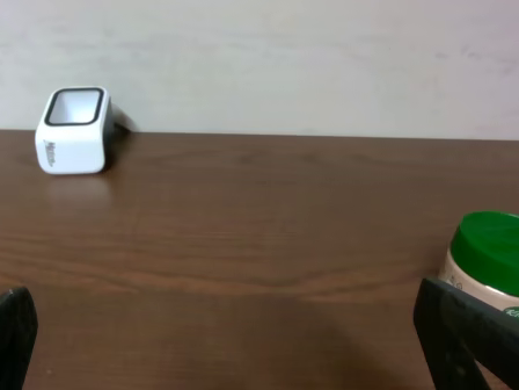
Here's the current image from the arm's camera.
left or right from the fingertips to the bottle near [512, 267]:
Right.
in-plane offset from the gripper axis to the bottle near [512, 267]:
Right: 7.2in, down: 3.0in.
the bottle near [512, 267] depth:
9.2in.
